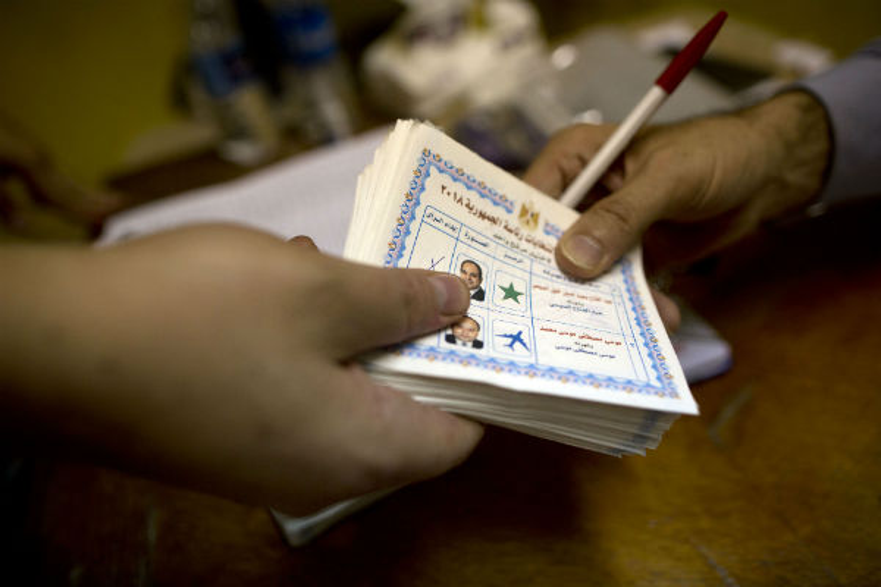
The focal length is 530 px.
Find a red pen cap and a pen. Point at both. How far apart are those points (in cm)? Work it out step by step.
Red pen cap: pixel (690, 55), depth ≈ 20.3 cm
Pen: pixel (643, 110), depth ≈ 20.7 cm
Difference across the image ≈ 2.6 cm
Depth difference = 20.7 - 20.3 = 0.4 cm
Distance = √(difference across the image² + depth difference²) = √(2.6² + 0.4²) = 2.6 cm
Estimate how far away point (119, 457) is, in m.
0.104
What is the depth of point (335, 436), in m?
0.120
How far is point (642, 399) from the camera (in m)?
0.139
